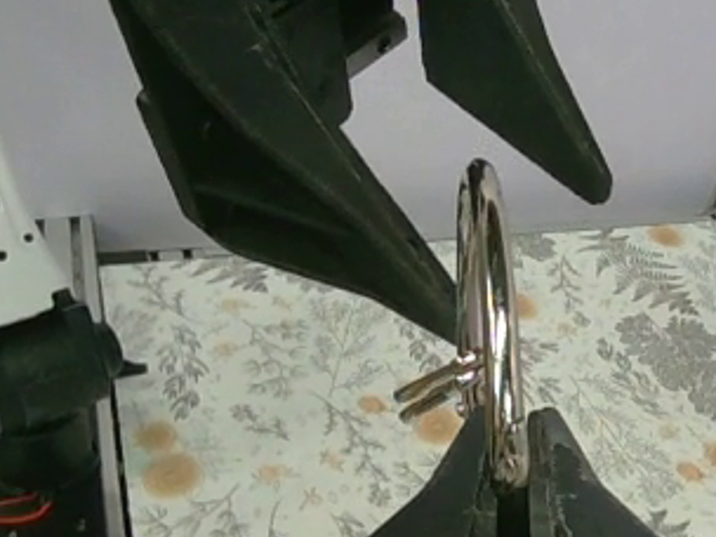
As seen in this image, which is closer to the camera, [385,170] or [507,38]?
[507,38]

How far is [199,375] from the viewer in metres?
0.76

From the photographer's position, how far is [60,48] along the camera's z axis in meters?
0.82

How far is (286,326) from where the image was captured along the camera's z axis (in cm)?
81.9

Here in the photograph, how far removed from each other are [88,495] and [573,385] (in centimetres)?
39.2

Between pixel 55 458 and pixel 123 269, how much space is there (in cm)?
26.0

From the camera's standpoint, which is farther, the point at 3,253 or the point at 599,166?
the point at 3,253

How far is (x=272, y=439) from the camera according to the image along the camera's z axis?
0.71 metres

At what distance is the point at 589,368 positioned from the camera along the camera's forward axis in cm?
80.3

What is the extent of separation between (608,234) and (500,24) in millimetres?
778

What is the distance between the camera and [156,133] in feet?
0.77

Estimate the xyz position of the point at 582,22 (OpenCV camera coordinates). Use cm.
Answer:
(22.5, -24.7, 91.1)

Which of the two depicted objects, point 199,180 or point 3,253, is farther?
point 3,253

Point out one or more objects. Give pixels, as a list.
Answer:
- ring (488, 288)

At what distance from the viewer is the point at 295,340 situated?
80.3cm

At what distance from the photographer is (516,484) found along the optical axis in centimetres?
10.5

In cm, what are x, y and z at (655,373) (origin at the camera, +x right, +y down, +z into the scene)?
(26.9, 9.5, 80.3)

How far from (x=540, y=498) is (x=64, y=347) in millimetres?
516
